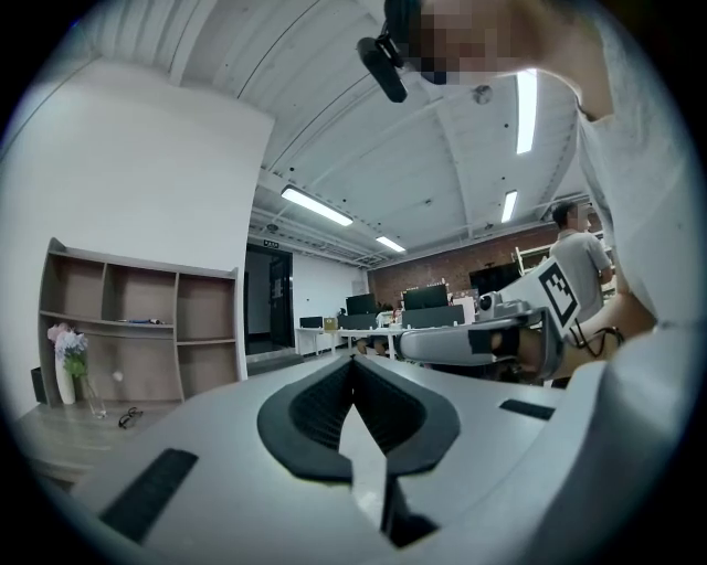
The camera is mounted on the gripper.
What's the length of the vector from point (x=227, y=228) to point (x=411, y=263) in feet? Answer: 15.4
please estimate depth for point (x=375, y=155)
(Unit: feet) Answer: 5.8
which is nearer, point (x=377, y=319) or point (x=411, y=263) Answer: point (x=377, y=319)
What's the straight distance from point (x=327, y=330) over to point (x=375, y=155) in feet? Answer: 9.5
I need to know if point (x=376, y=214) is closer than 6 feet to the camera. Reply YES or NO. Answer: NO
What depth would a depth sensor at the camera report for point (x=445, y=227) in feet? Answer: 12.2
For this photo, is point (x=227, y=228) or point (x=327, y=330) closer to the camera? Answer: point (x=227, y=228)
